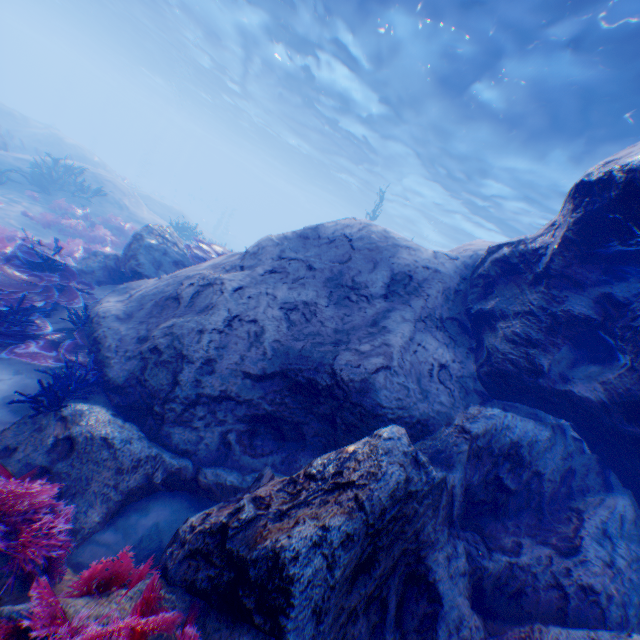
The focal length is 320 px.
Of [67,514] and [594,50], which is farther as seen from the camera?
[594,50]

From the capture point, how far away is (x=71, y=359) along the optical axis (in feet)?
16.1

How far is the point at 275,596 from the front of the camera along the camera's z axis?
2.22 m

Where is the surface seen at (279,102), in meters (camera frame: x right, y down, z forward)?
(-2.83, -15.21, 22.38)

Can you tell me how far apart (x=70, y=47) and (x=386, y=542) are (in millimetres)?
78788

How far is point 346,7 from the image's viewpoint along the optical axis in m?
10.7

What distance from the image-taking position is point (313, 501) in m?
2.59

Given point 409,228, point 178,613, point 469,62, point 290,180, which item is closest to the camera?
point 178,613

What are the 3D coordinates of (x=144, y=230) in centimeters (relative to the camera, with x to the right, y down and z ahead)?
(-394, -201, 718)

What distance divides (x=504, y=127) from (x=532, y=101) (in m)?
1.86

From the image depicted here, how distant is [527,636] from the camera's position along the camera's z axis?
2.73 m

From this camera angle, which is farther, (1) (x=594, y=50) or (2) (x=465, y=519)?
(1) (x=594, y=50)

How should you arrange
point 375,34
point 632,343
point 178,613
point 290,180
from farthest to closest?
1. point 290,180
2. point 375,34
3. point 632,343
4. point 178,613

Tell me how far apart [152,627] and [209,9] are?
22674mm

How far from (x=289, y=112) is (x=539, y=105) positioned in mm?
17955

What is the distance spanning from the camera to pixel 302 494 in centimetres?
268

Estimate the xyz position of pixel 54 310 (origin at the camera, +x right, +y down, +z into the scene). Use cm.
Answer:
(-498, -18, 600)

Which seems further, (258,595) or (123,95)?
(123,95)

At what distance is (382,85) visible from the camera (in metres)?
13.7

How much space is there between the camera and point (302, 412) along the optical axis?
4570 millimetres

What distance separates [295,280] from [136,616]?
408 centimetres

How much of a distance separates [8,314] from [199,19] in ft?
68.4

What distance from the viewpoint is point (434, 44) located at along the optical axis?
10.1 metres
